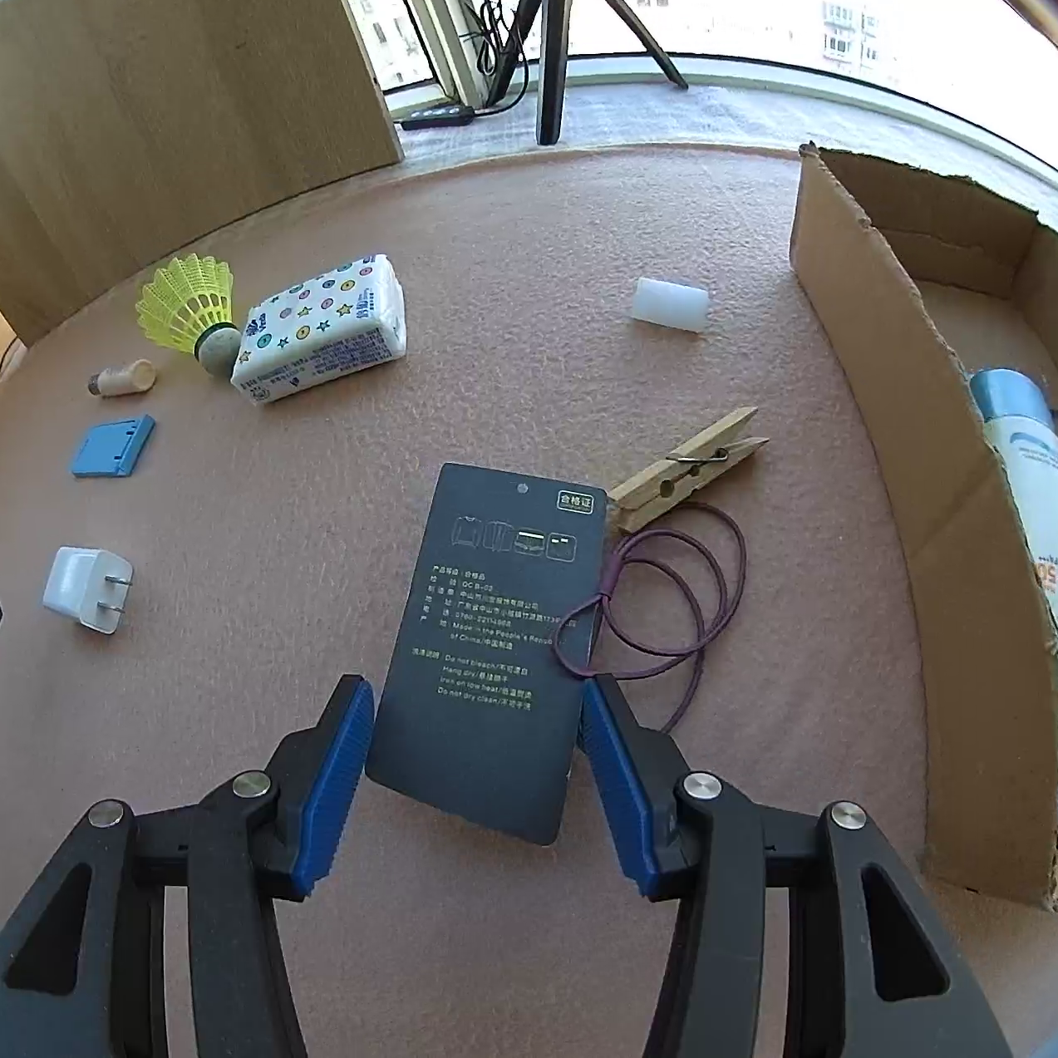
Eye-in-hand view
Taking error as where the robot ended minus where it should be, in image x increasing rightward: if it should be at the wooden clothespin but ended at the dark garment tag at (497,634), is the error negative or positive?
=> negative
If a level laser beam moves upward across the image from its bottom, which of the wooden clothespin or the white cylinder at (671,305) does it cross first?
=> the wooden clothespin
If the robot pushed the patterned tissue pack sideways toward the wooden clothespin, would it push to the left or right, as seen by the camera?
=> right
If the robot turned its wrist camera as little as possible so that the patterned tissue pack just slipped out of view, would it turn right or left?
=> right
If every pixel's x is replaced by image width minus x, does the dark garment tag at (497,634) then sit to the left or right of the white cylinder at (671,305)?
=> right
If the camera fired its flash, would the dark garment tag at (497,634) catch more of that light than the white cylinder at (671,305)?
=> yes
